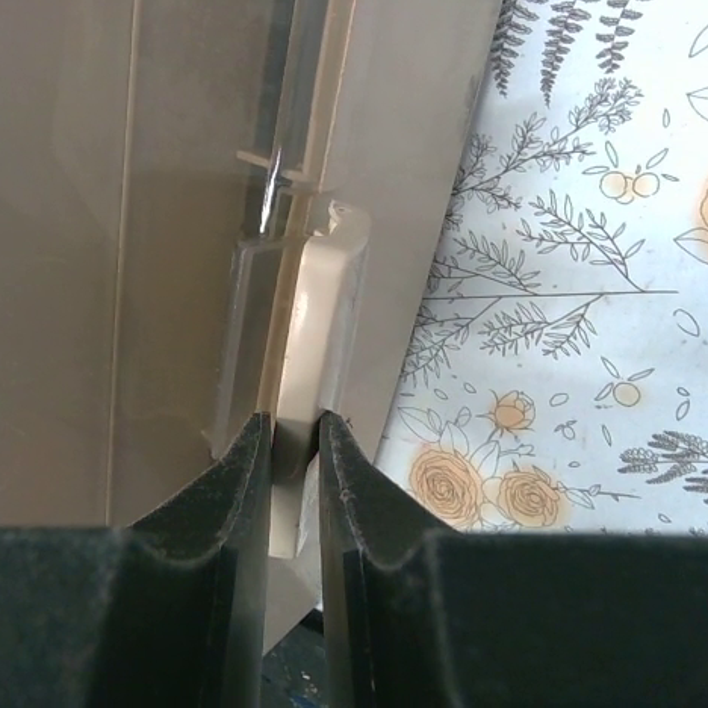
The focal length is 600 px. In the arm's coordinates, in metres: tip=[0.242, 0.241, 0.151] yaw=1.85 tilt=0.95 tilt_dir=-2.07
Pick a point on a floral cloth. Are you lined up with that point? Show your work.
Floral cloth: at (595, 371)
Spot straight below the gripper: (530, 341)
Offset right in the picture ≈ 0.026 m
Offset up in the picture ≈ -0.007 m
Picture right, in the arm's axes = (cos(yaw), sin(yaw)) = (cos(1.85), sin(1.85)) = (-0.276, 0.961)
Picture up, in the arm's axes = (-sin(yaw), cos(yaw)) = (-0.961, -0.276)
Move = offset right × picture right + offset up × picture up = 0.026 × (-0.276, 0.961) + (-0.007) × (-0.961, -0.276) = (0.000, 0.027) m
Target = tip + move = (0.242, 0.241) + (0.000, 0.027) = (0.242, 0.268) m
Distance to move = √(0.000² + 0.027²) = 0.027 m
Lined up (within 0.02 m)? 0.027 ≥ 0.02, so no
